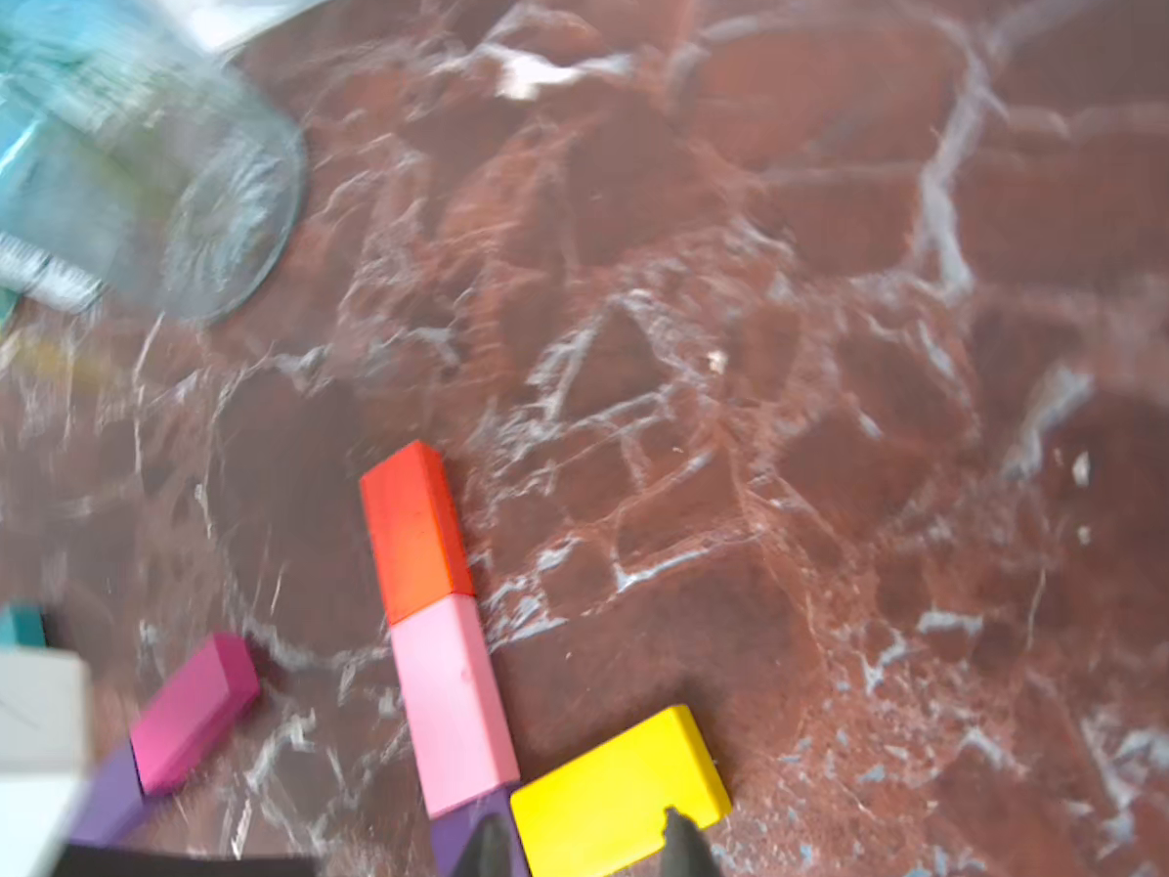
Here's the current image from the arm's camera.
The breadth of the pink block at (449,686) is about 0.032 metres.
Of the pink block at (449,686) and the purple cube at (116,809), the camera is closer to the pink block.
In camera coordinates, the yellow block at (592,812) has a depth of 0.190 metres.
